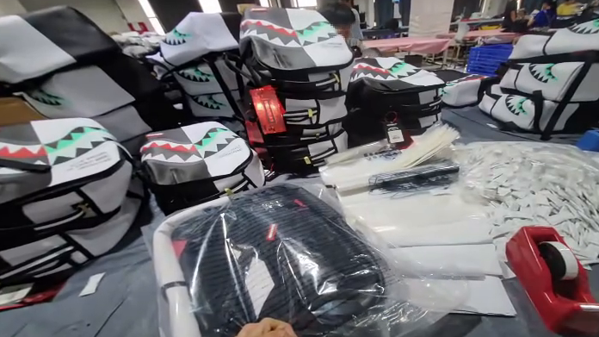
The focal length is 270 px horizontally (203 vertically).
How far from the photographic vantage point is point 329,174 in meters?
0.855

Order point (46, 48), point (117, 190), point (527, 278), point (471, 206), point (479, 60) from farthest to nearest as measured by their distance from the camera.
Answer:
point (479, 60) → point (46, 48) → point (117, 190) → point (471, 206) → point (527, 278)

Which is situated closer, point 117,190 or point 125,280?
point 125,280

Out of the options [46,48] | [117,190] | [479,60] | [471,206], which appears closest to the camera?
[471,206]

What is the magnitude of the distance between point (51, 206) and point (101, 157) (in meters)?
0.197

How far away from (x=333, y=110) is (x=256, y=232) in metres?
0.611

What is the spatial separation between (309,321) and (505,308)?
0.335m

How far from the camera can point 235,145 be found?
0.940 m

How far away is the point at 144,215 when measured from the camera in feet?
2.873

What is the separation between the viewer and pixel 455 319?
37.7 cm

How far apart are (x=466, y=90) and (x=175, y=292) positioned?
62.21 inches

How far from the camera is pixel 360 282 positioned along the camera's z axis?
37.6cm

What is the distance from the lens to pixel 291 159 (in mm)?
934

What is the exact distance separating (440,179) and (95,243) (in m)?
0.919

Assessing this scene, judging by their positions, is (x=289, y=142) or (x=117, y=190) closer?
(x=117, y=190)

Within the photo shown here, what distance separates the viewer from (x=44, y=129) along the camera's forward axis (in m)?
0.942

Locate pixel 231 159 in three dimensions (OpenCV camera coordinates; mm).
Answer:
(-200, -34, 888)

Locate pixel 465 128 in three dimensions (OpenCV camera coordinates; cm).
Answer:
(74.1, -24.2, 111.9)

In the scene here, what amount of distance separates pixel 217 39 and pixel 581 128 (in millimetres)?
1509

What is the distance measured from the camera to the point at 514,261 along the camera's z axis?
0.452m

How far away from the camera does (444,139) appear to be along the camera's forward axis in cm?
82.6

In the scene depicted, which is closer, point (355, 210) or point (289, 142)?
point (355, 210)

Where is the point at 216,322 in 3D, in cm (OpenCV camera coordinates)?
(-12.0, 30.1, 40.2)
